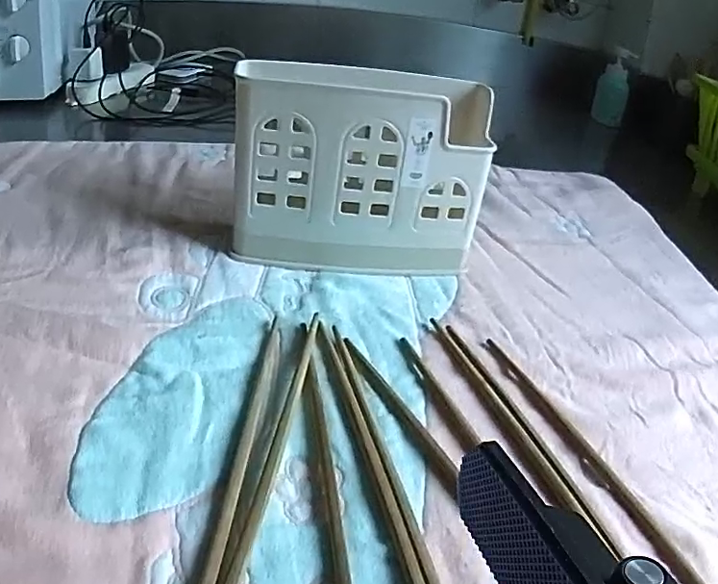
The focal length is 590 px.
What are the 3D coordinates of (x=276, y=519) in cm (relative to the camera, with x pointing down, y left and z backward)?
(10.9, 3.6, -27.0)

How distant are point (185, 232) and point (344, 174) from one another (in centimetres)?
14.7

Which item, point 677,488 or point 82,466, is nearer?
point 82,466

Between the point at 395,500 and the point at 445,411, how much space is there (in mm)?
79

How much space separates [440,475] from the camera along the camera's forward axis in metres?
0.308

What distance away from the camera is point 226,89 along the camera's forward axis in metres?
0.893

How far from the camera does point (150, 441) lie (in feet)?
0.946

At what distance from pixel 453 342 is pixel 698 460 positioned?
0.640 ft

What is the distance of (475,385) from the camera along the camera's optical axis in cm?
37.0

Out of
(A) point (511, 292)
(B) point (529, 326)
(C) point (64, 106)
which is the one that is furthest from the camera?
(C) point (64, 106)

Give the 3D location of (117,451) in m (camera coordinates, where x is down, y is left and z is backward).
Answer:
(0.083, 0.120, -0.278)

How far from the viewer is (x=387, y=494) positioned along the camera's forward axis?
28.5cm

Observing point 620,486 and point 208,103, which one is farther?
point 208,103

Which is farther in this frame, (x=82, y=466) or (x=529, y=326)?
(x=529, y=326)

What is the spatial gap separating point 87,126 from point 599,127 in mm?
932

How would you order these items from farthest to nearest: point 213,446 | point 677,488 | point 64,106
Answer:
point 64,106
point 677,488
point 213,446

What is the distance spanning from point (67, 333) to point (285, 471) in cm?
16.8

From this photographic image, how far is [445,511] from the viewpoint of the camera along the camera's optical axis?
28.9 cm

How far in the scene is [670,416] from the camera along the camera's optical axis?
0.374m

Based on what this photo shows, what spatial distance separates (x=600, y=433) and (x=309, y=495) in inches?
7.53

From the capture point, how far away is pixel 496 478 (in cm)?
10.3

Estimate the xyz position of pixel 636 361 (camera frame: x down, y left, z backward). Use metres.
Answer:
(0.052, -0.217, -0.421)

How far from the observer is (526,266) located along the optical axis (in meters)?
0.512
